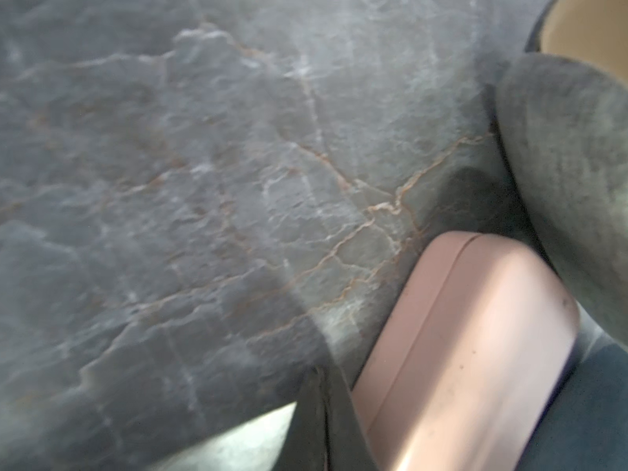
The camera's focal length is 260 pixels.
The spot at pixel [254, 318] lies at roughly nine centimetres from the camera.
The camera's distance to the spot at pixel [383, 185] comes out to nine centimetres.
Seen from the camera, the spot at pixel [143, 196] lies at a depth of seven centimetres.
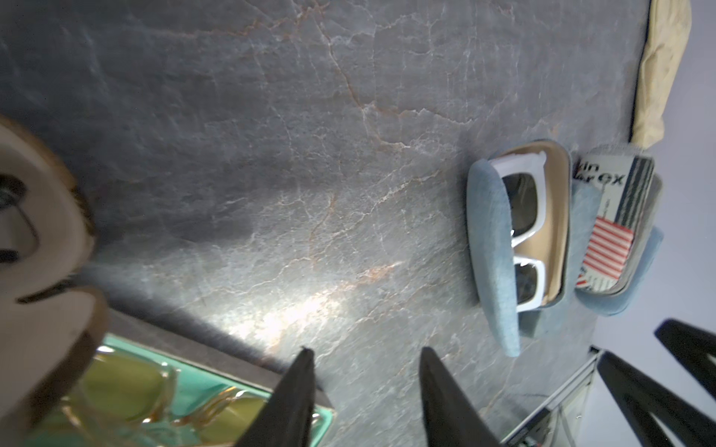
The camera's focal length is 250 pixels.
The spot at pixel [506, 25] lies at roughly nineteen centimetres from the camera.
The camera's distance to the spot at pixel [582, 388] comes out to fifty-three centimetres.
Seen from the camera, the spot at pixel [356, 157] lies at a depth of fifteen centimetres.
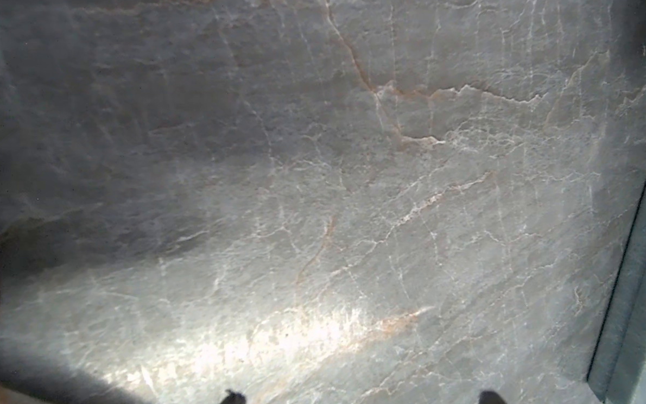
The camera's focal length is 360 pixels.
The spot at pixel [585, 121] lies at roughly twenty centimetres from the camera.
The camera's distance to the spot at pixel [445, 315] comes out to nineteen centimetres.
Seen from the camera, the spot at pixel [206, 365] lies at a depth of fourteen centimetres.
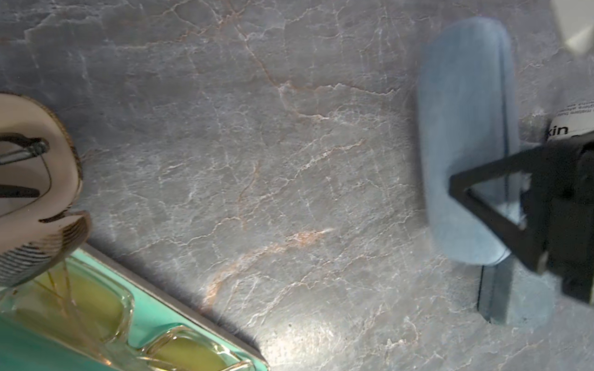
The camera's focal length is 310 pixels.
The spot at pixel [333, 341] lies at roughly twenty-four centimetres from the camera.
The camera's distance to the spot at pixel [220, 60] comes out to twenty-one centimetres.
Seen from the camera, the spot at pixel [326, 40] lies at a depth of twenty-four centimetres.
